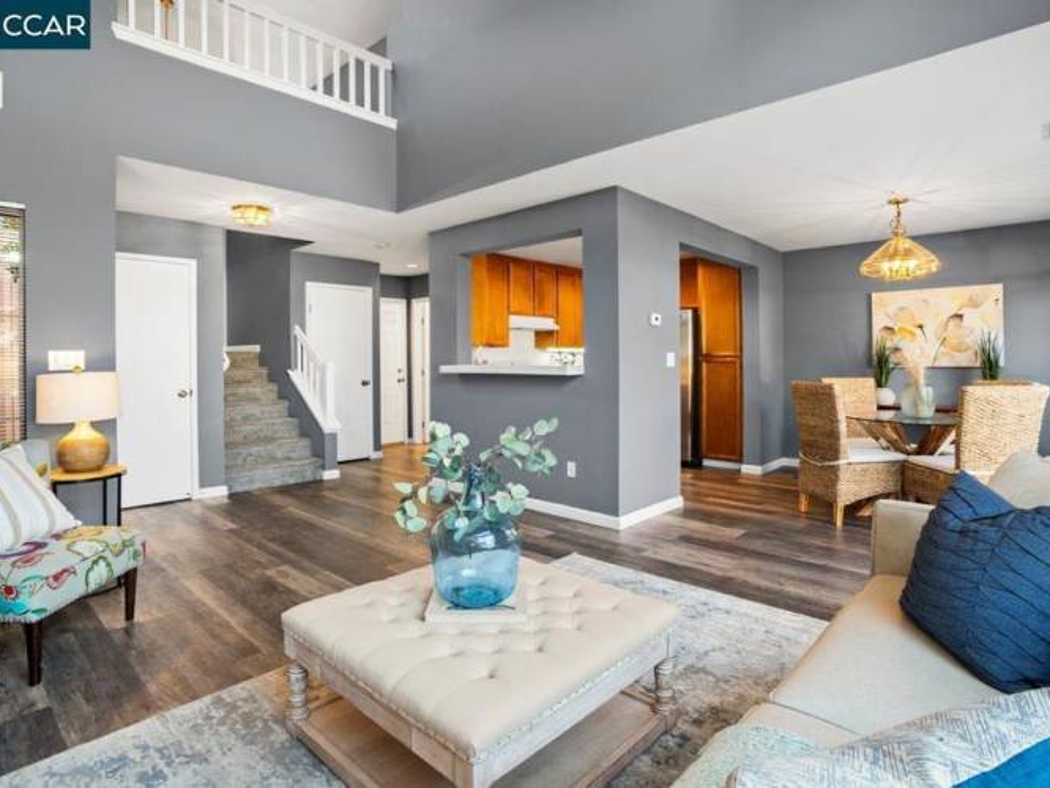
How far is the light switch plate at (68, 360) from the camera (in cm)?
352.5
